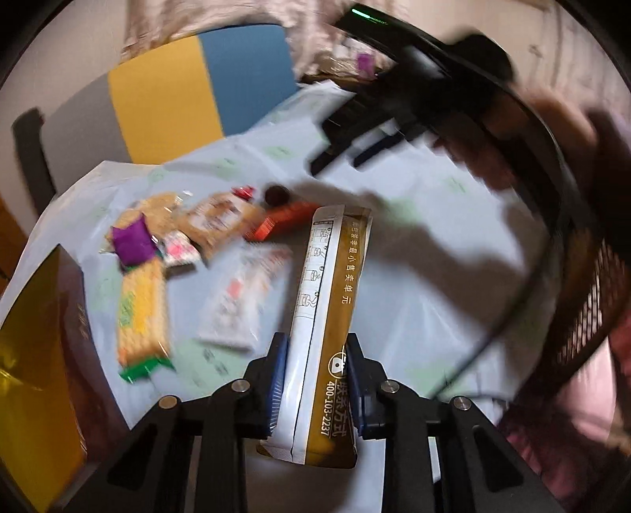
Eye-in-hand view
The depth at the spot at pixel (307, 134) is 39.1 centimeters.
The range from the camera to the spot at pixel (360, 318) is 16.6 centimeters.
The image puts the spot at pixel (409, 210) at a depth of 24.0 centimeters.
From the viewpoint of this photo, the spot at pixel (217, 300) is 18.0 centimeters away.
